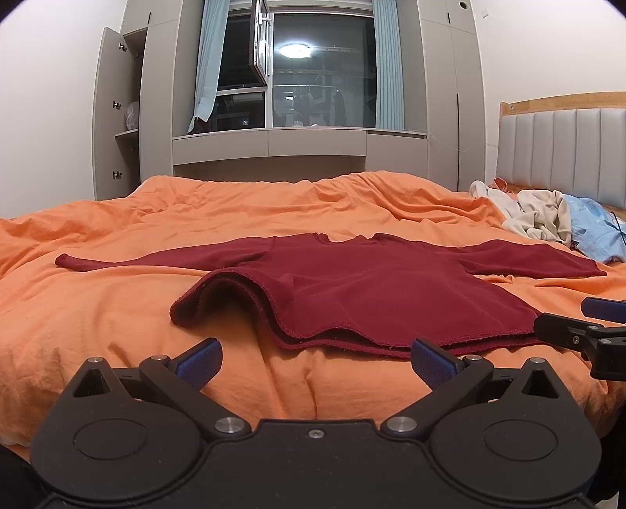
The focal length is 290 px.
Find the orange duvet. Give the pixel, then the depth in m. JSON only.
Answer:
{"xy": [97, 313], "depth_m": 0.192}

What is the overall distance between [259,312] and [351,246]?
0.41m

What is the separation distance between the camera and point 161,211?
3.486 ft

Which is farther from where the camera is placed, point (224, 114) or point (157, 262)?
point (224, 114)

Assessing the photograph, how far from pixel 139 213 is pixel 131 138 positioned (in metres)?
1.44

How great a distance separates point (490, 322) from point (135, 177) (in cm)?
255.9

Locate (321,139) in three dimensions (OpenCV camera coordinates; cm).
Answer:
(2.3, -87.6, 181.6)

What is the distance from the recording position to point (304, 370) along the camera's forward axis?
0.608 ft

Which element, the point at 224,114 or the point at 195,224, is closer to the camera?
the point at 195,224

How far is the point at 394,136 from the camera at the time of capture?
184.4 centimetres

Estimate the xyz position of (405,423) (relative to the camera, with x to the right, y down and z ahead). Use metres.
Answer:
(0.021, 0.036, 0.060)

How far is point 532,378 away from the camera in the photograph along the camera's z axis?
0.248 feet

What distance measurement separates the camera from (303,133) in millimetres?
1792

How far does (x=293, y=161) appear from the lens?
194.6 centimetres

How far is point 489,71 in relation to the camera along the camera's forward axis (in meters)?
1.60

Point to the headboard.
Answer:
(567, 149)

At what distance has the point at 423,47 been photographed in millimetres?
1615

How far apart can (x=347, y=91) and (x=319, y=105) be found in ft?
1.09

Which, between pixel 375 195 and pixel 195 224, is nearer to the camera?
pixel 195 224
